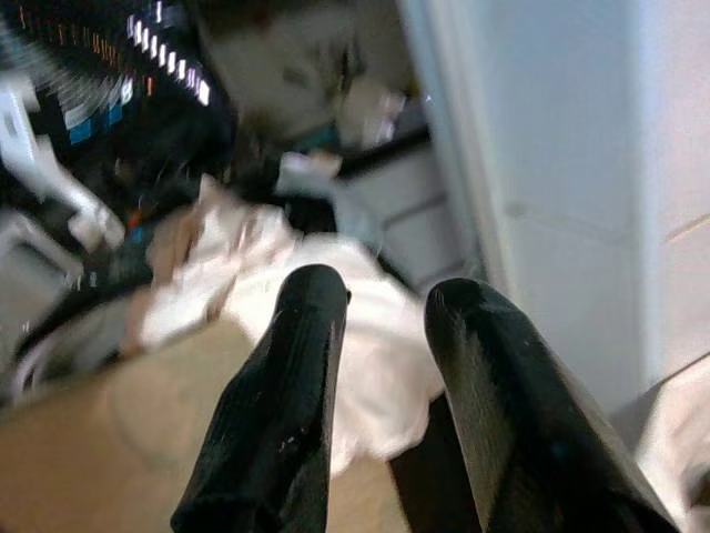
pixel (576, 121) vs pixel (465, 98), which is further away Pixel (465, 98).
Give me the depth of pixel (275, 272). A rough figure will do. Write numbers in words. Forty centimetres.
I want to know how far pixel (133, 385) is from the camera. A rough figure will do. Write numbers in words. Thirty-eight centimetres.
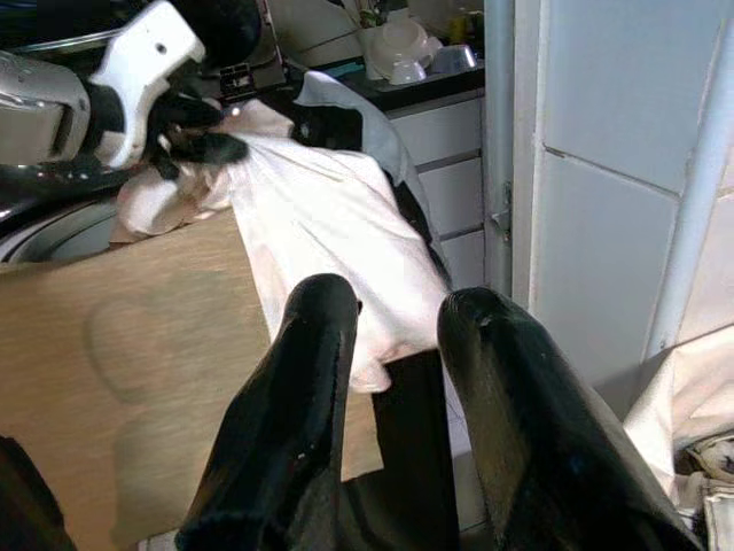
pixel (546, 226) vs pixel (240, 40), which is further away Pixel (240, 40).
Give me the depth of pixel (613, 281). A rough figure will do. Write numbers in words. Thirty-two centimetres.
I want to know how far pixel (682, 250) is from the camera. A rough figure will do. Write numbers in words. Twenty-six centimetres.
